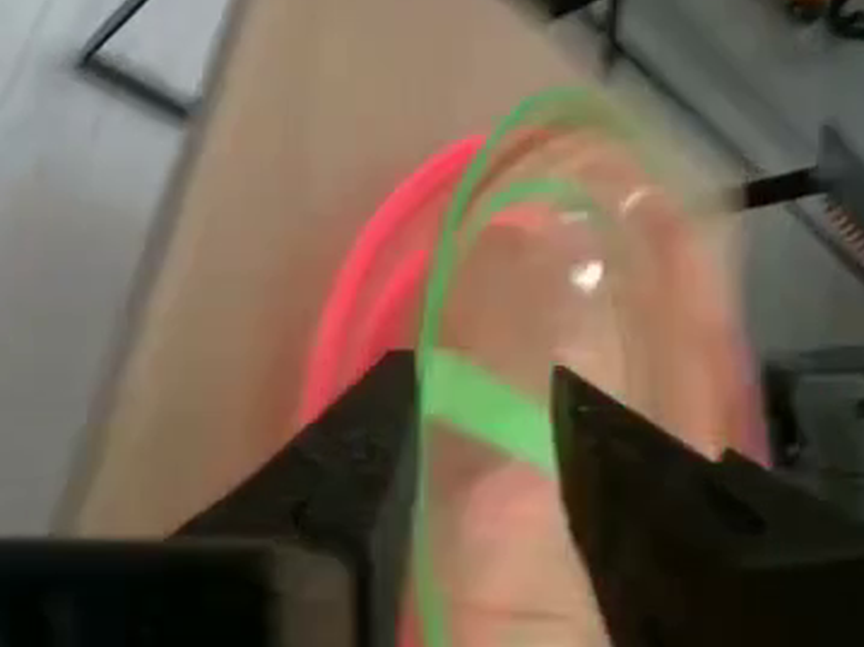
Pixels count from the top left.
### How far should I advance the hand so its fingertips are level with the green plate at (465, 289)? Roughly is fine.
About 60 mm.

